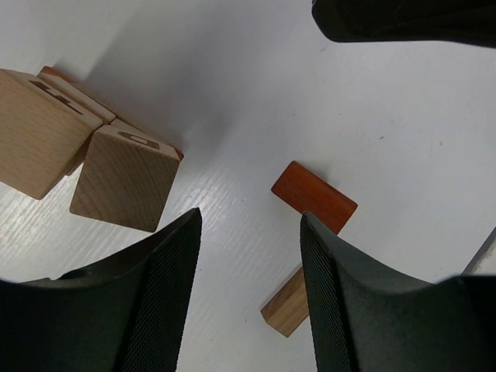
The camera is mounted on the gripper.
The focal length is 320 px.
Input: Suppose the brown wood block at pixel (x=128, y=172) gets towed away from the brown top block at pixel (x=305, y=191). Which side of the brown wood block at pixel (x=128, y=172) is at the back, left or right?
Output: right
Input: When shrinking the frame from the right edge only, which survives the crop longest, the brown top block at pixel (x=305, y=191) or the brown wood block at pixel (x=128, y=172)?
Output: the brown wood block
Input: If a ripple spread out evenly in all directions from the camera, which object would it pass second, the brown wood block at pixel (x=128, y=172) or the brown top block at pixel (x=305, y=191)?
Output: the brown top block
Input: If the only one of the brown top block at pixel (x=305, y=191) and the brown wood block at pixel (x=128, y=172) left unmoved is the one nearest the lens, is the brown top block at pixel (x=305, y=191) left unmoved?
Output: no
